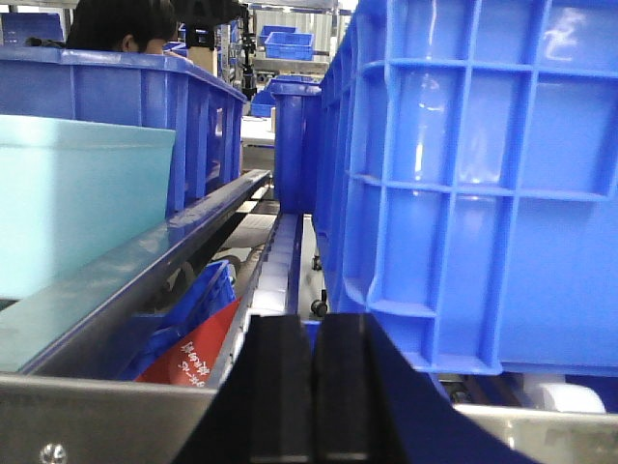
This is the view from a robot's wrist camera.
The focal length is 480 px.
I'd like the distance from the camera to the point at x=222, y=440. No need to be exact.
71 millimetres.
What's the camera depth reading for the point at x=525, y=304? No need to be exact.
227 millimetres.
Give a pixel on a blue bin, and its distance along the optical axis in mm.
x=72, y=203, 293 millimetres
